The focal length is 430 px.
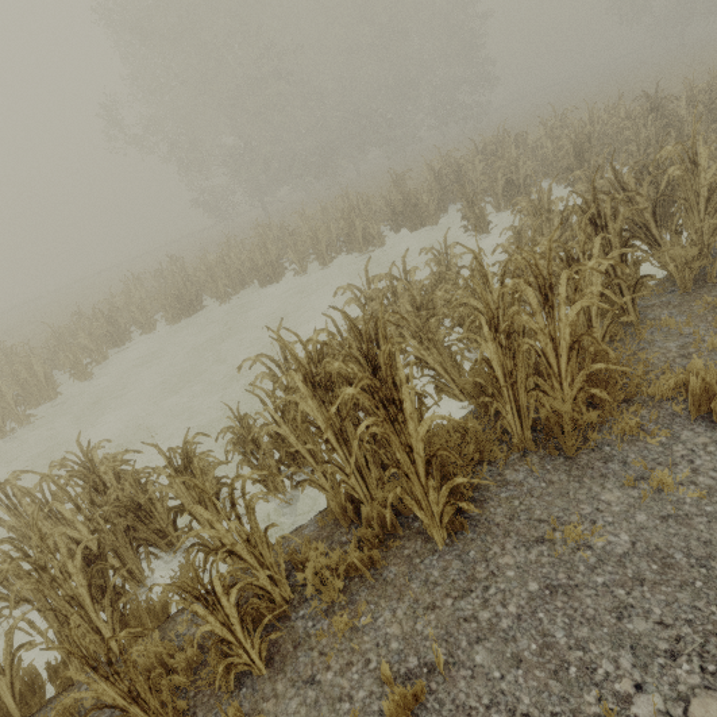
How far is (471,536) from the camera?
3.61 m

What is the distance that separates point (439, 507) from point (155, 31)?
28557 millimetres

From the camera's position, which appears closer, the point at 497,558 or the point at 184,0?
the point at 497,558

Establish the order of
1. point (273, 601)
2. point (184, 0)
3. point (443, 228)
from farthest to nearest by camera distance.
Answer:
1. point (184, 0)
2. point (443, 228)
3. point (273, 601)

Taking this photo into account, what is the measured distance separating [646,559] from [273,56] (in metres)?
27.5

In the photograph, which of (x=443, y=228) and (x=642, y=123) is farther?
(x=443, y=228)

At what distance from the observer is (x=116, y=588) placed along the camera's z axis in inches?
173

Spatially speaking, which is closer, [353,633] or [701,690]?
[701,690]

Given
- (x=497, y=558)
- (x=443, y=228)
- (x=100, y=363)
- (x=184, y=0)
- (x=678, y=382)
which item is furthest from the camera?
(x=184, y=0)

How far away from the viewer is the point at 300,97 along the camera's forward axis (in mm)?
30391

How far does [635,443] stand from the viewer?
3.96 metres

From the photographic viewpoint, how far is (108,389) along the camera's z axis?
12.6 m

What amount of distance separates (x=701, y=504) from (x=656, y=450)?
615 mm

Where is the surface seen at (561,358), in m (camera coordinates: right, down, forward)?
(1.81, 0.01, 4.01)

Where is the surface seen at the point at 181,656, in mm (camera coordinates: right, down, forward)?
(-1381, 2326, 3204)

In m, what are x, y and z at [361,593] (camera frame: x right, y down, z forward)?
(0.01, 1.91, 3.44)

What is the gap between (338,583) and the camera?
3253mm

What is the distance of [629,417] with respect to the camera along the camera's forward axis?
426 centimetres

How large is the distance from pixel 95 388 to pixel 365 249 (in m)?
9.76
